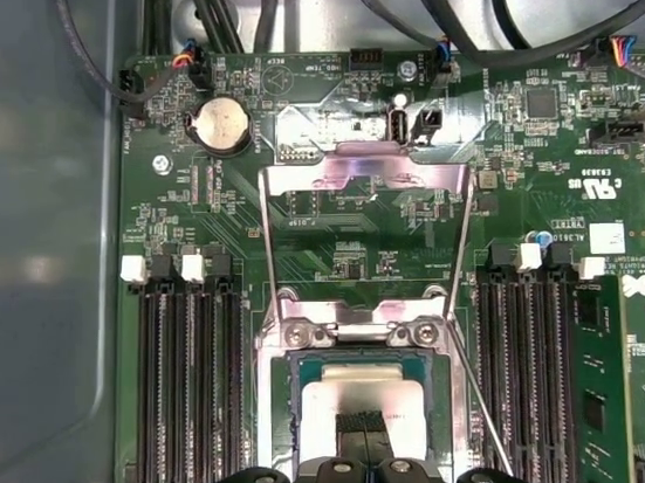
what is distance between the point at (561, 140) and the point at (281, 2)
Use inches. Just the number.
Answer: 5.1
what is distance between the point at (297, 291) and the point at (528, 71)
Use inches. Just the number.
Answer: 4.9
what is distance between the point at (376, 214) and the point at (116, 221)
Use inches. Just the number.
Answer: 3.9
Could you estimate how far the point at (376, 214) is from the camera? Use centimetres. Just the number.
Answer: 17.5
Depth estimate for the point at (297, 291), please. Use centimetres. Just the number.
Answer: 17.3
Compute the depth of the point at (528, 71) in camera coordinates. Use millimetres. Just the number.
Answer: 179
